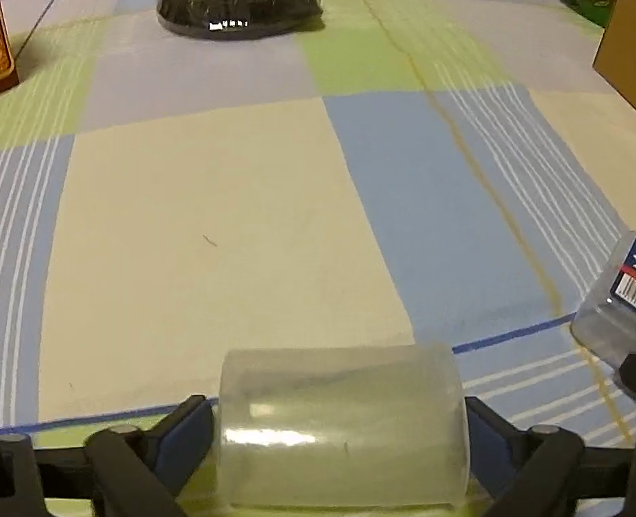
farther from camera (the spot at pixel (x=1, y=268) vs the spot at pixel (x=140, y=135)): The spot at pixel (x=140, y=135)
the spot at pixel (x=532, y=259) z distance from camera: 22.2 cm
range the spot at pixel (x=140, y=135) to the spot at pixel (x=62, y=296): 10.8 cm
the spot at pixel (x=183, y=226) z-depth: 22.1 cm
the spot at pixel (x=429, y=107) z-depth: 29.5 cm
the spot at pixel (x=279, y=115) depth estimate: 27.8 cm
